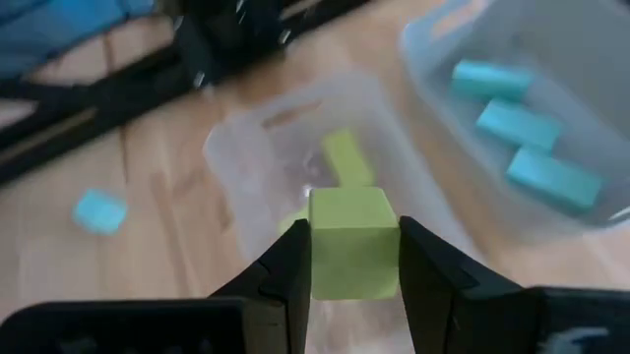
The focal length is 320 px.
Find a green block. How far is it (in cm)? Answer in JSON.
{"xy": [355, 231], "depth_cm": 9.8}
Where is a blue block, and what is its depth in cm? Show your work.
Position in the image: (99, 214)
Endpoints: (90, 231), (108, 194)
Apparent size = √((108 − 90)² + (231 − 194)²) = 41 px
Actual size ≈ 3.9 cm
Distance from the camera = focal length × actual size / apparent size = 320 × 3.9 / 41 = 30.4 cm
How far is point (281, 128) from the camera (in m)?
0.339
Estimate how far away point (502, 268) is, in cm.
24.8
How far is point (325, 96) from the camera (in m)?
0.343
